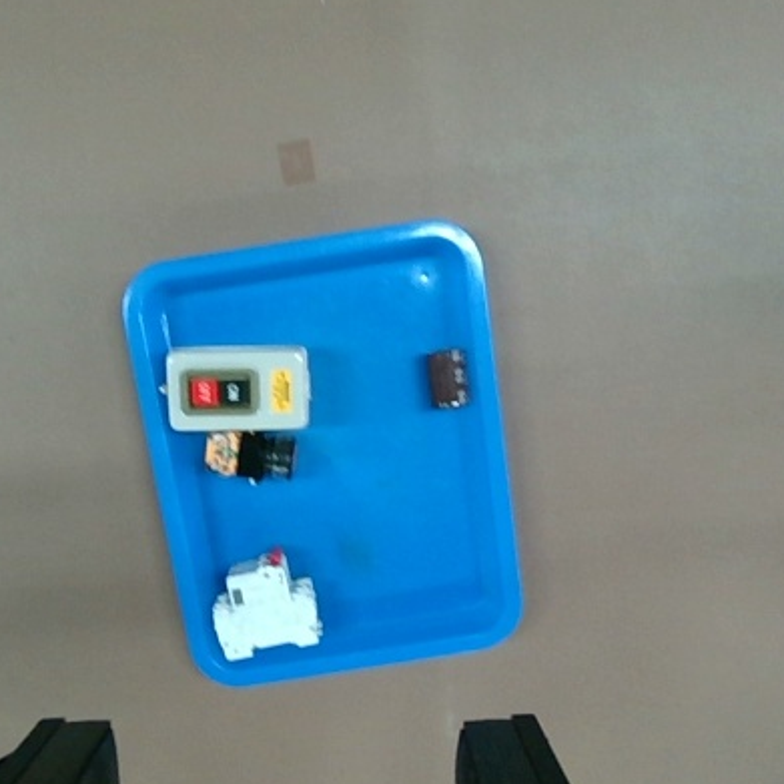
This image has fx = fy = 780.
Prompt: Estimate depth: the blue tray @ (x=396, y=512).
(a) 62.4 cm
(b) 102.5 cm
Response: a

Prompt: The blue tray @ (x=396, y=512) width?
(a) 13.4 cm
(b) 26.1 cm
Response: b

